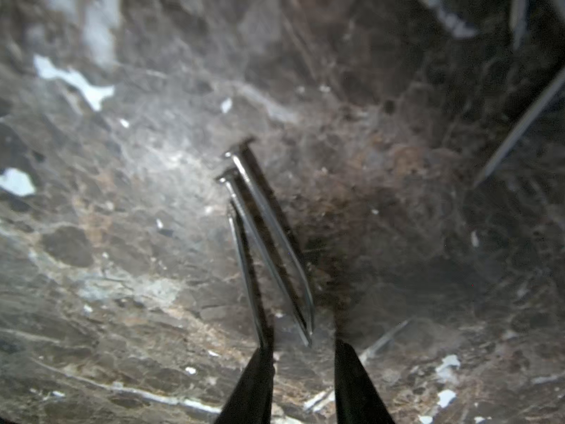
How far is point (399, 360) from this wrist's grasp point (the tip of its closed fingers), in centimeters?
4.4

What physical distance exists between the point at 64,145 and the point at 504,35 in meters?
0.117

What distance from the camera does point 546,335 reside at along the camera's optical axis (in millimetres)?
86

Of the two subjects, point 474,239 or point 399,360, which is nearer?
point 474,239

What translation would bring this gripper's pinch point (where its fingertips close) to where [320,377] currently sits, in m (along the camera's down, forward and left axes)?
(0.018, 0.012, -0.009)

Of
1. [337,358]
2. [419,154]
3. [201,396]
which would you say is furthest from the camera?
[201,396]

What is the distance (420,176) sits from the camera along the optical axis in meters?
0.067

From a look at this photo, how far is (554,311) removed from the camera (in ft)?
0.267

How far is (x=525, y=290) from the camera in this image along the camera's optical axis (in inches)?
3.10

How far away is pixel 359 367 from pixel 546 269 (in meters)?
0.073

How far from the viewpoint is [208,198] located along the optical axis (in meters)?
0.075

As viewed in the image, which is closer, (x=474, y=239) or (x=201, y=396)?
(x=474, y=239)

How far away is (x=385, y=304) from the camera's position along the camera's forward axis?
8.6 cm

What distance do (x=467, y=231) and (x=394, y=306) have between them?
0.036 m

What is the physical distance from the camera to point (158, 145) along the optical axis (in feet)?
0.230

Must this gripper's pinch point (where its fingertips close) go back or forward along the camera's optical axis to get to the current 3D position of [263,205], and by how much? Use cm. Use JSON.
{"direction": "back", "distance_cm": 1.9}

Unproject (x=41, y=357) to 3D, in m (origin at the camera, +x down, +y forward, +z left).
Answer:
(0.061, 0.113, 0.107)

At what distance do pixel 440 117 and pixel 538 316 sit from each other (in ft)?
0.283

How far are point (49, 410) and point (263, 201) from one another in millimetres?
162

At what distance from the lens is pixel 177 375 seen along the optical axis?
112 millimetres

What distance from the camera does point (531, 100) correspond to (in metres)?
0.056

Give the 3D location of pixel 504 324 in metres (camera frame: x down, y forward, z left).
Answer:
(0.041, 0.086, -0.088)

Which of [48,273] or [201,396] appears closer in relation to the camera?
[48,273]

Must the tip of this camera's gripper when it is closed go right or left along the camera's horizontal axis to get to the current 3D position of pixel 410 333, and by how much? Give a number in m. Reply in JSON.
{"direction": "right", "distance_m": 0.043}

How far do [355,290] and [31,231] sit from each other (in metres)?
0.112

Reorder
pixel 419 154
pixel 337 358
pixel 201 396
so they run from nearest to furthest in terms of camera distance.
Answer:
pixel 419 154 → pixel 337 358 → pixel 201 396

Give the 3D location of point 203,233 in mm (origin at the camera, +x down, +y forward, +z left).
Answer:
(7, 80, 25)
